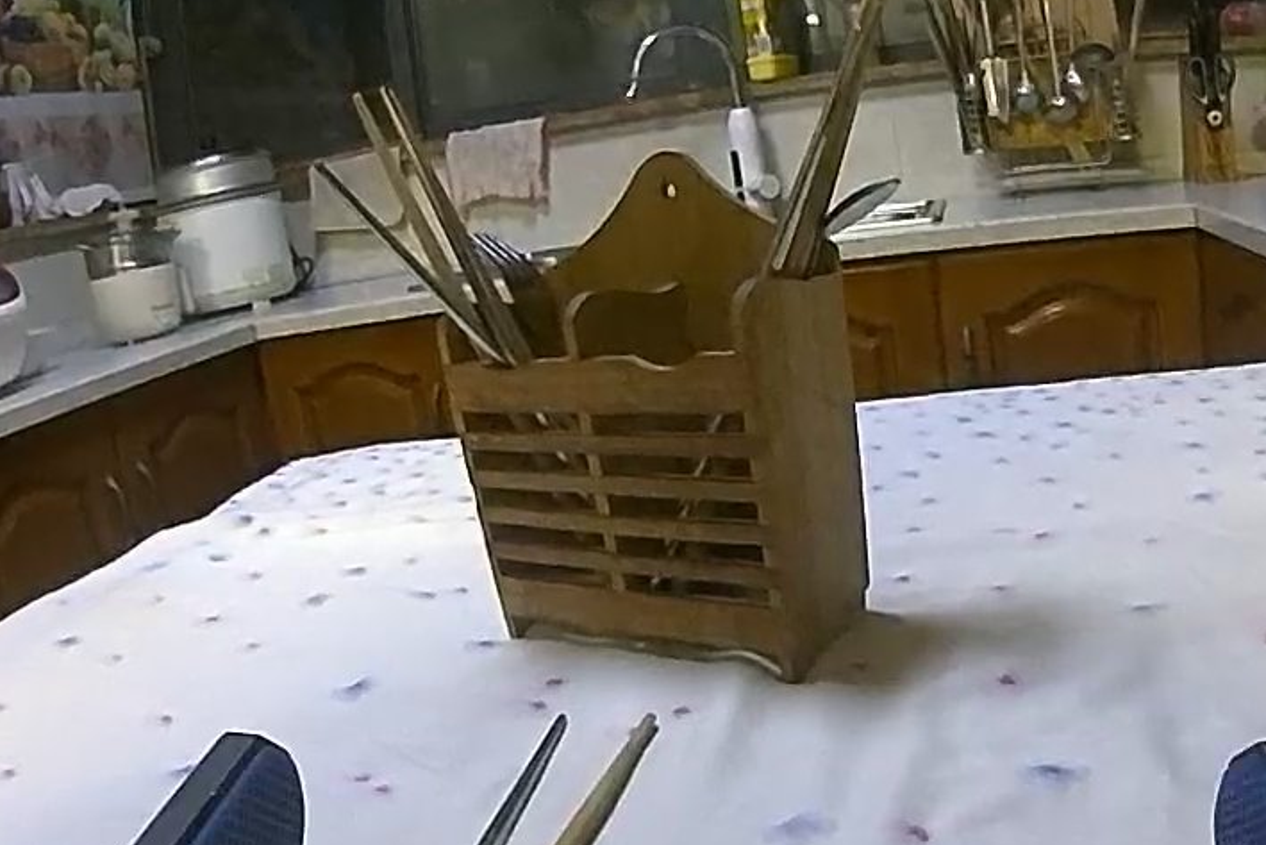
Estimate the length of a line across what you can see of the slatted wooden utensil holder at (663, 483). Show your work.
Physical size ≈ 18.5 cm
Edge pixels: (631, 182), (674, 648)
Apparent size = √((674 − 631)² + (648 − 182)²) = 468 px
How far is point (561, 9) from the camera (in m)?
2.125
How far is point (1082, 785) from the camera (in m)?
0.280
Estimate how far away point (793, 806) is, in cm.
29.7
